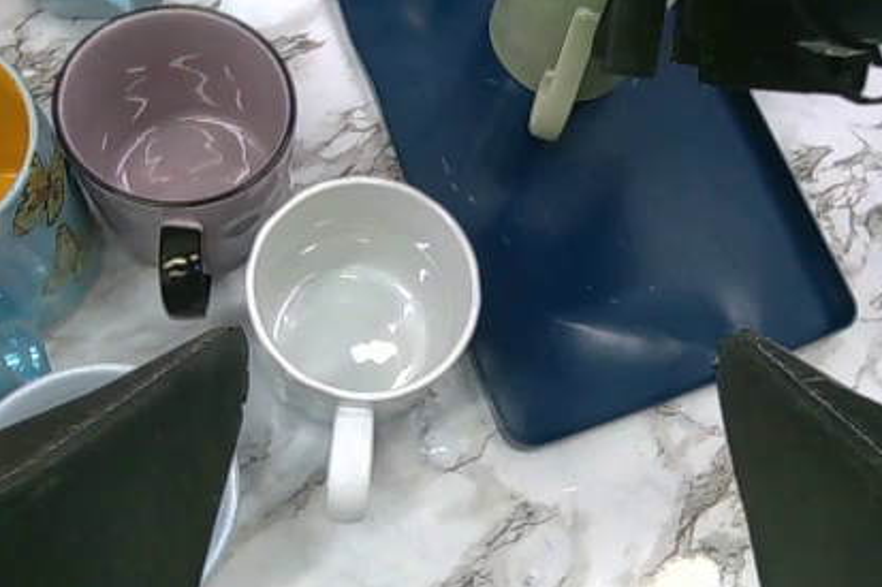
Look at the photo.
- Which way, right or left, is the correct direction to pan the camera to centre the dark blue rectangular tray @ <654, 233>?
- right
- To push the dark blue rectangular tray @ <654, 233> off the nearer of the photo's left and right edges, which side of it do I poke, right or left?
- left
